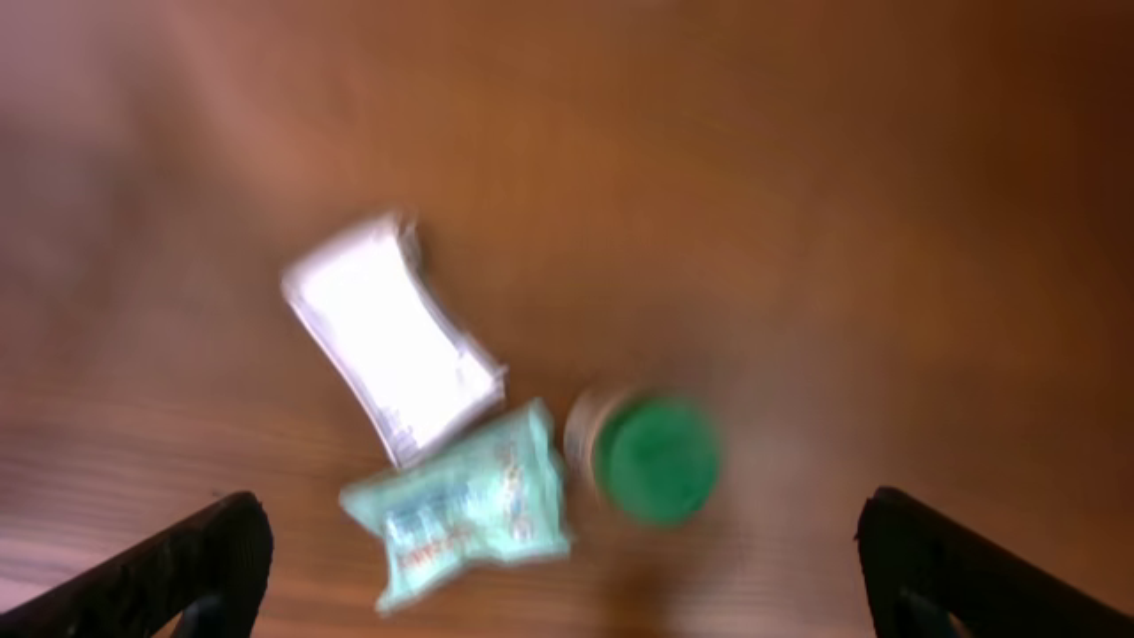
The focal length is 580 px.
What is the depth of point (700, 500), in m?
0.307
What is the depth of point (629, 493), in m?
0.295
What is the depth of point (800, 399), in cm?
42.3
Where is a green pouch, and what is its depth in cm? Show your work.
Pixel: (458, 513)
Opposite edges: (381, 537), (558, 474)
Apparent size = √((558 - 381)² + (537 - 474)²) = 188 px
Real size ≈ 10.4 cm
Depth = focal length · real size / apparent size = 580 · 10.4 / 188 = 32.1 cm
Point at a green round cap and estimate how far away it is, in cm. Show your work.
Pixel: (656, 459)
Opposite edges: (609, 420), (708, 495)
Apparent size = √((708 - 609)² + (495 - 420)²) = 124 px
Real size ≈ 6.8 cm
Depth = focal length · real size / apparent size = 580 · 6.8 / 124 = 31.8 cm
